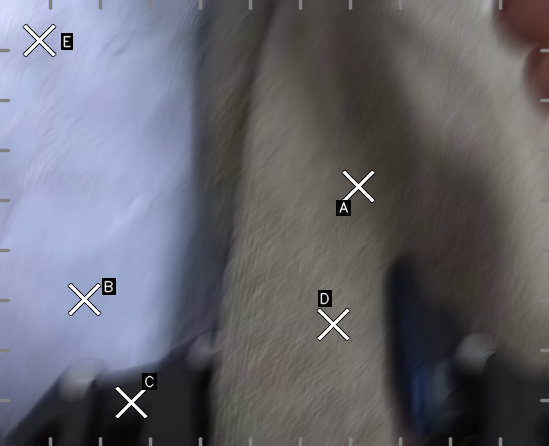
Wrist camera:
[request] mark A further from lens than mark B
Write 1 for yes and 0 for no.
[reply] 1
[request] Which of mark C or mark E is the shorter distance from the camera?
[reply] The nearer to the camera, of mark C and mark E, is mark C.
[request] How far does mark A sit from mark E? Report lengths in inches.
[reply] The direct distance between mark E and mark A works out to 3.9 inches.
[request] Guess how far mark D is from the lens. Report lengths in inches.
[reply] From where the picture was taken, mark D is about 3.5 inches away.
